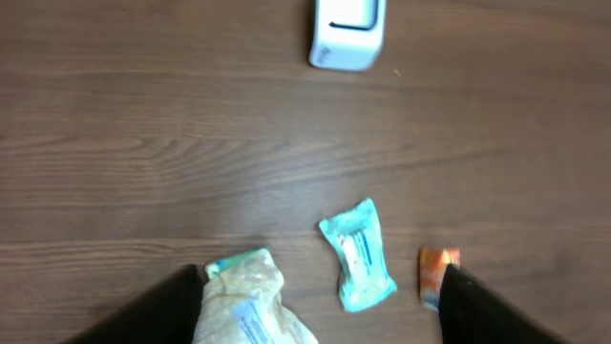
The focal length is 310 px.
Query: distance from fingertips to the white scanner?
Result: 37.6 centimeters.
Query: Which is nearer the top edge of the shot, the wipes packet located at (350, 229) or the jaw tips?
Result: The wipes packet located at (350, 229).
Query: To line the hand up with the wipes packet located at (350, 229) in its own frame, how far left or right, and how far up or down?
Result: Right: 5.5 centimeters / down: 16.3 centimeters.
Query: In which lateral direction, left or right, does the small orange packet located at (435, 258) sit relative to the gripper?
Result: Right.
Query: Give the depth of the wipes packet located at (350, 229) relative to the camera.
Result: 39.0 centimeters.
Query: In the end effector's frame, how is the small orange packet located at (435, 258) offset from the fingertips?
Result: Right: 16.8 centimeters / down: 20.4 centimeters / forward: 24.1 centimeters.
